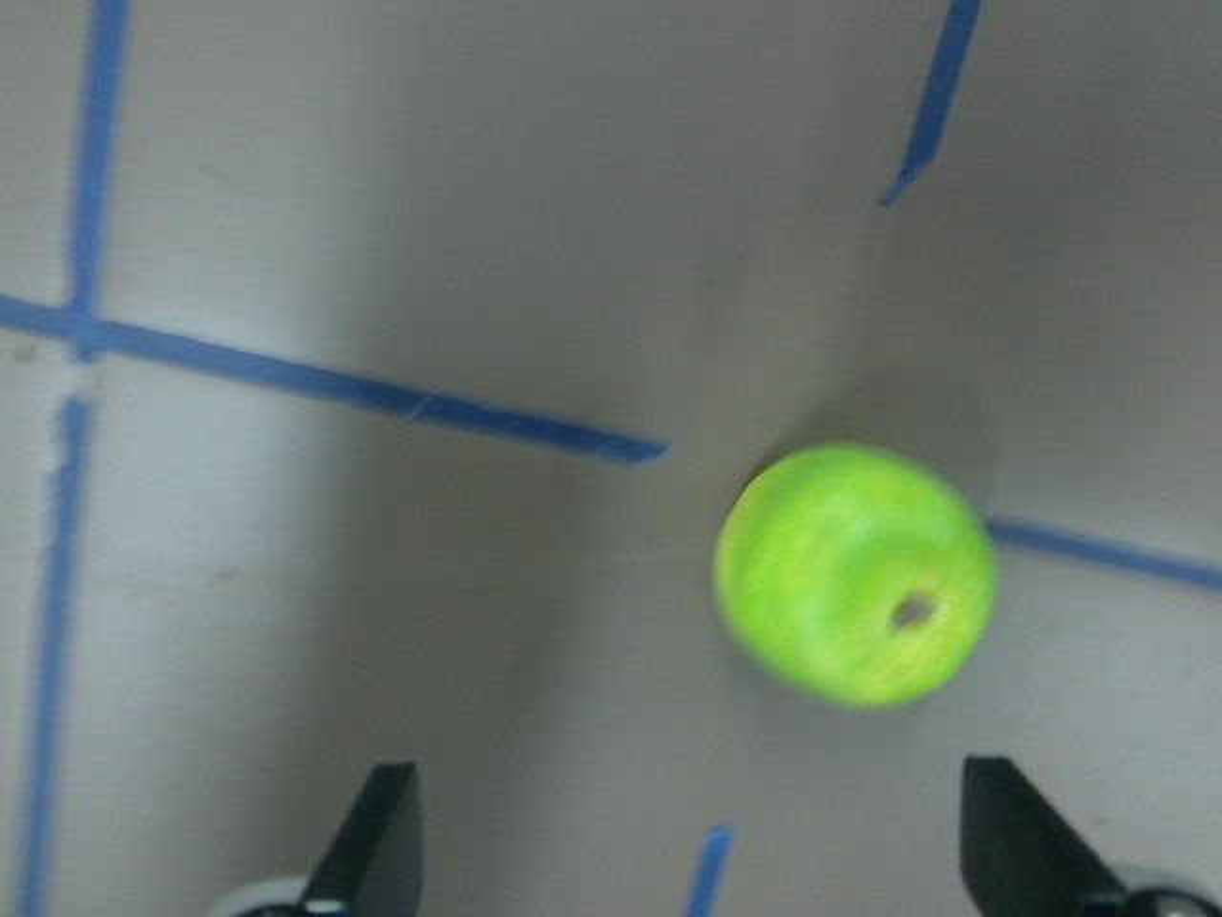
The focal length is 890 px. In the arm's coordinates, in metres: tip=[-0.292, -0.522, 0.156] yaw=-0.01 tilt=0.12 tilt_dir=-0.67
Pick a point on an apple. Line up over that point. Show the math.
Apple: pixel (854, 568)
Where the gripper would land: (610, 535)
Error right in the image ≈ 0.070 m
Error up in the image ≈ 0.004 m
Image right, in the arm's axes = (cos(yaw), sin(yaw)) = (cos(-0.01), sin(-0.01)) = (1.000, -0.010)
Image up, in the arm's axes = (-sin(yaw), cos(yaw)) = (0.010, 1.000)
Move = error right × image right + error up × image up = 0.070 × (1.000, -0.010) + 0.004 × (0.010, 1.000) = (0.070, 0.003) m
New position = tip + move = (-0.292, -0.522) + (0.070, 0.003) = (-0.222, -0.519) m
Length of the move = √(0.070² + 0.003²) = 0.070 m
Lined up before the move (within 0.02 m)? 0.070 ≥ 0.02, so no
